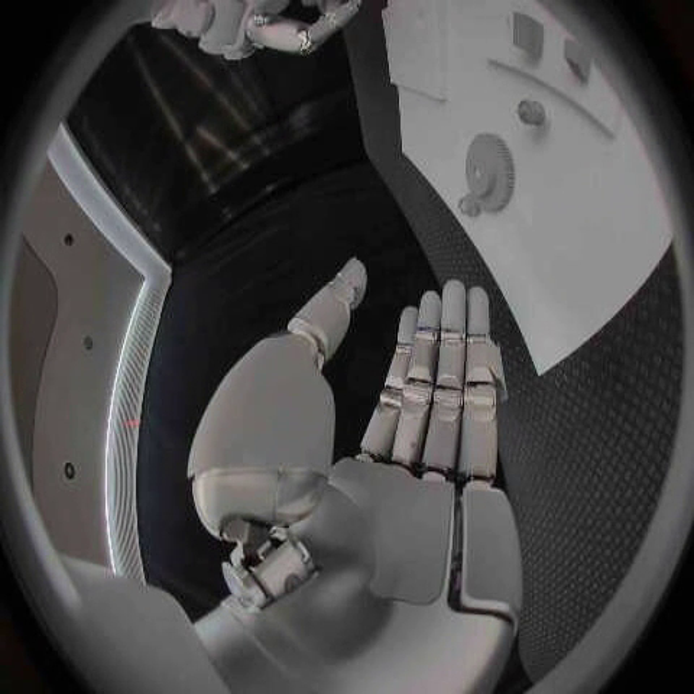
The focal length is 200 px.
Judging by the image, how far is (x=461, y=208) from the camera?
0.564 ft

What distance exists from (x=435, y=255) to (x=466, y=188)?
0.147 meters

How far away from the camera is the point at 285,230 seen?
106.8cm

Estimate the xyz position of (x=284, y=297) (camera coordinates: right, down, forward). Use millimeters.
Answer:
(-311, -188, 890)

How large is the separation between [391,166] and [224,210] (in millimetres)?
1504

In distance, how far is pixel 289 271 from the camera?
0.939 meters

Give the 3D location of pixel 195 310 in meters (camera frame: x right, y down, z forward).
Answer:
(-0.989, -0.185, 1.018)

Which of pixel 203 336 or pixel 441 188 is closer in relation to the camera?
pixel 441 188

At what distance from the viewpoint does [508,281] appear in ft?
0.503

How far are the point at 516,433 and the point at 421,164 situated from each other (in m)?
0.344

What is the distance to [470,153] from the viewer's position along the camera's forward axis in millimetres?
130

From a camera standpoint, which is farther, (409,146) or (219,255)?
(219,255)

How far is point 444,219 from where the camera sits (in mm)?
245

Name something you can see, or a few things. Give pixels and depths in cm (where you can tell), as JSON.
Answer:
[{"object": "board", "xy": [607, 246]}, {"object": "gear", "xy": [486, 172], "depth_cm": 11.9}]

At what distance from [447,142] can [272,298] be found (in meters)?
0.886

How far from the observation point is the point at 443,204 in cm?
23.4

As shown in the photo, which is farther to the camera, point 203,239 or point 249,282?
point 203,239

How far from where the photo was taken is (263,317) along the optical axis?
0.871m
